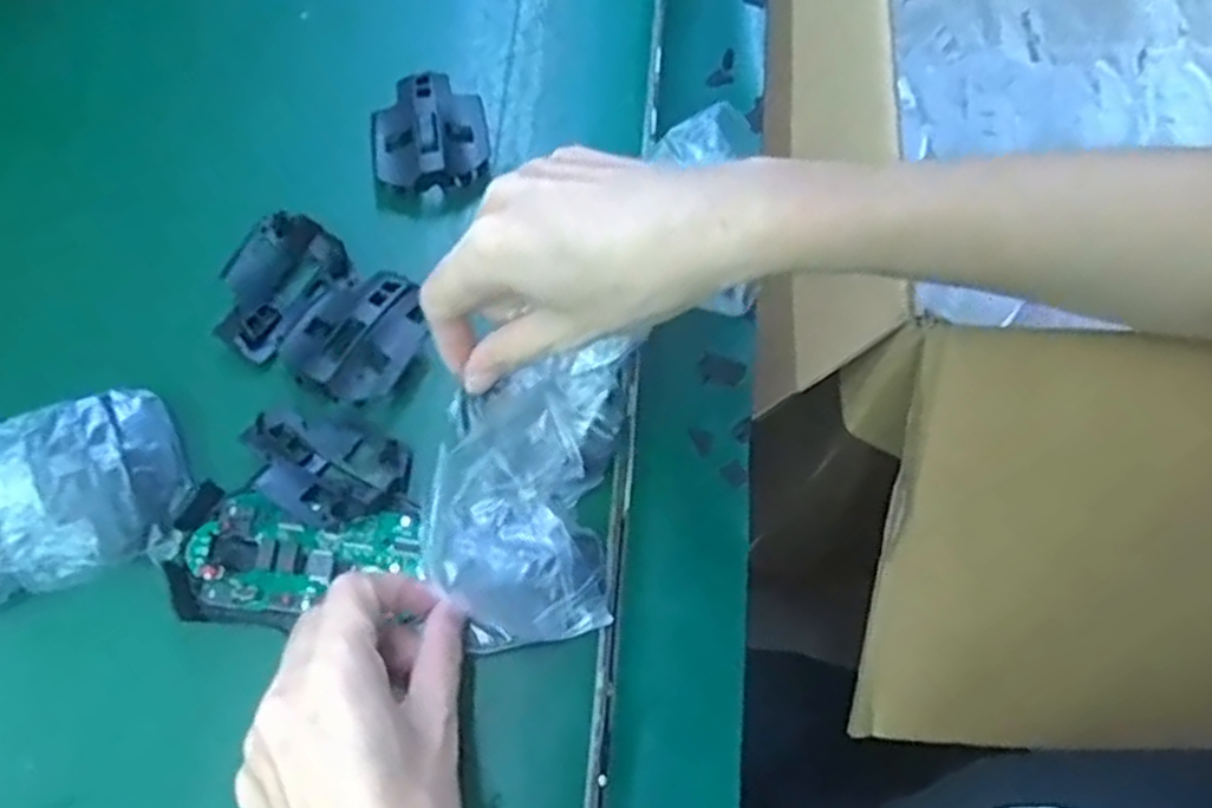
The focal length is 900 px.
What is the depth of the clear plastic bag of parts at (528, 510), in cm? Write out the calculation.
Opposite edges: (551, 356), (522, 644)
Physical size ~ 11.5 cm
Apparent size = sqrt((551 - 522)**2 + (644 - 356)**2) = 289 px
Distance = focal length * physical size / apparent size = 900 * 11.5 / 289 = 35.8 cm
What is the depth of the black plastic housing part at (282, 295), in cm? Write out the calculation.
Opposite edges: (327, 229), (220, 337)
Physical size ~ 6.6 cm
Apparent size = sqrt((327 - 220)**2 + (337 - 229)**2) = 152 px
Distance = focal length * physical size / apparent size = 900 * 6.6 / 152 = 39.1 cm
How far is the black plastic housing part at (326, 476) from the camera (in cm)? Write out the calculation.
Opposite edges: (242, 437), (410, 474)
Physical size ~ 7.0 cm
Apparent size = sqrt((410 - 242)**2 + (474 - 437)**2) = 172 px
Distance = focal length * physical size / apparent size = 900 * 7.0 / 172 = 36.6 cm
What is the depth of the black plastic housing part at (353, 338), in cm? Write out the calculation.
Opposite edges: (403, 275), (315, 391)
Physical size ~ 6.2 cm
Apparent size = sqrt((403 - 315)**2 + (391 - 275)**2) = 146 px
Distance = focal length * physical size / apparent size = 900 * 6.2 / 146 = 38.2 cm
